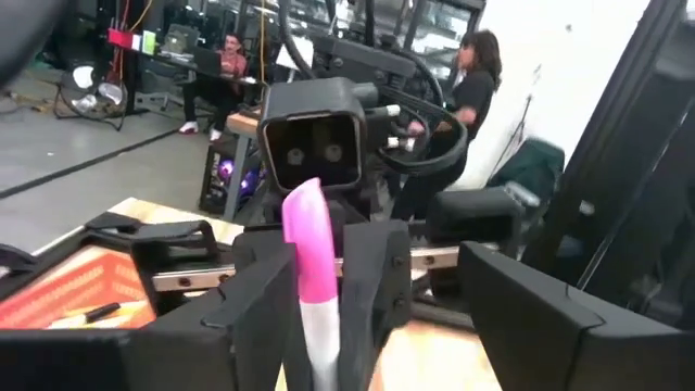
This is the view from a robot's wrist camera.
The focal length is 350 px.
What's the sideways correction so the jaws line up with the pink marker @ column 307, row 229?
About 2.3cm left.
